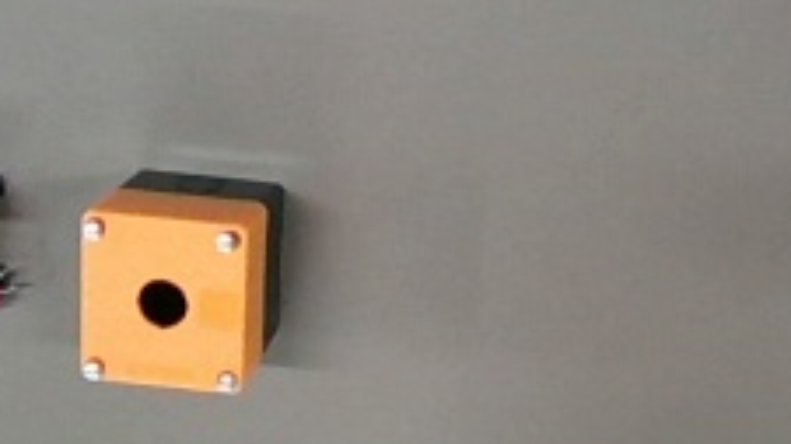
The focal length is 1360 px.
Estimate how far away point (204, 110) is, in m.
0.624
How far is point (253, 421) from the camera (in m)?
0.656
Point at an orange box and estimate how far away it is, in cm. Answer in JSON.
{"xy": [180, 249], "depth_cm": 57.4}
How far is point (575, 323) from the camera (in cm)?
63.8
